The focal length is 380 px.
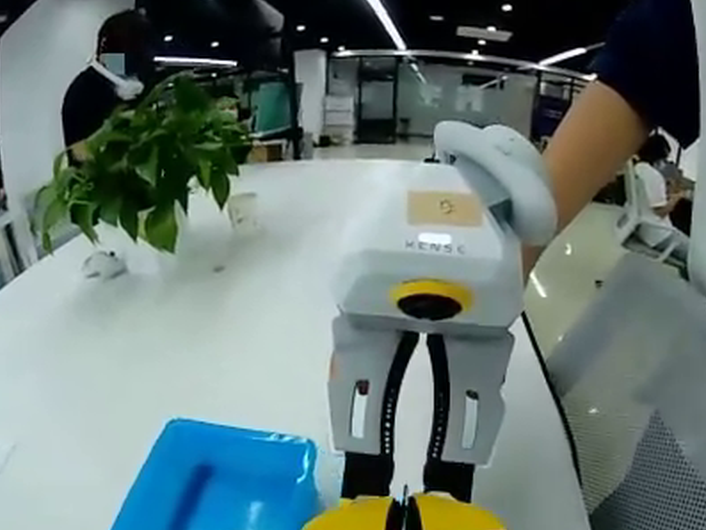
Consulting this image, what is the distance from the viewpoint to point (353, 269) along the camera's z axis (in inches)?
5.25

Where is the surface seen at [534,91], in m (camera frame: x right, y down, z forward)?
(2.883, -3.051, 5.316)

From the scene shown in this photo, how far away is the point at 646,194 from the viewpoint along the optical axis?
5.400 feet

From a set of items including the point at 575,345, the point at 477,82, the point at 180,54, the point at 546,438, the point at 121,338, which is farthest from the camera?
the point at 477,82

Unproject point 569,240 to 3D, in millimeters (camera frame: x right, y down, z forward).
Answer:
(1917, -278, 2964)

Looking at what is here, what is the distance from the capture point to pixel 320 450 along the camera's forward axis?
0.928 feet

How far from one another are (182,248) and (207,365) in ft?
1.420

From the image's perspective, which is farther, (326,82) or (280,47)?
(326,82)

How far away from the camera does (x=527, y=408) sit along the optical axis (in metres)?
0.310

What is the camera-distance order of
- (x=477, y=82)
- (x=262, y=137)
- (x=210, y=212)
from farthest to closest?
(x=477, y=82) → (x=262, y=137) → (x=210, y=212)

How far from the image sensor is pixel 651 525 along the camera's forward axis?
6.36 inches

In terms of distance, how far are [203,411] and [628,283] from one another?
1.434 feet

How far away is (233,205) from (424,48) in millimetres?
6311

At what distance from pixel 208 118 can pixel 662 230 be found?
221.4cm

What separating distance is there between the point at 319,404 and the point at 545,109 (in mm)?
6536

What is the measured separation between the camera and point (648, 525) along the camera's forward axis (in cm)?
16.4

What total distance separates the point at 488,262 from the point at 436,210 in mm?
26

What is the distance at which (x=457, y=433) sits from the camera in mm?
148

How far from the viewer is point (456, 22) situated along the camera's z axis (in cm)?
475.9

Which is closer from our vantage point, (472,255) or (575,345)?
(472,255)

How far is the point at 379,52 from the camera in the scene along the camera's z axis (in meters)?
5.685

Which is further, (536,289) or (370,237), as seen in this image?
(536,289)

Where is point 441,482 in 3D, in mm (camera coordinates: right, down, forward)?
(37, 94, 140)
